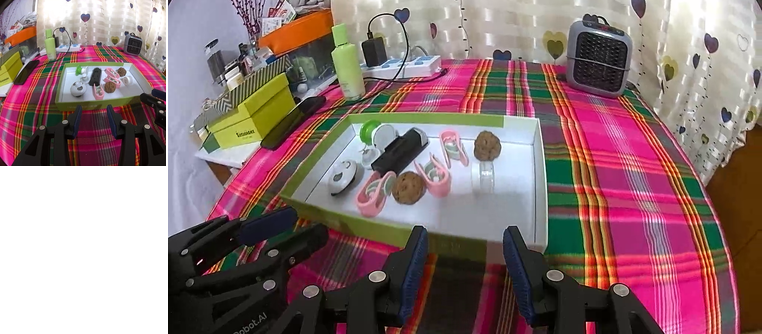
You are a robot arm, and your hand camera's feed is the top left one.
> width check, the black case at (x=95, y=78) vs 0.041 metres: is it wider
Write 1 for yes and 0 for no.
0
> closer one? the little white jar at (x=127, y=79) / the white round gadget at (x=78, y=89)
The white round gadget
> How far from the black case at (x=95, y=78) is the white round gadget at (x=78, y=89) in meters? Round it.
0.06 metres
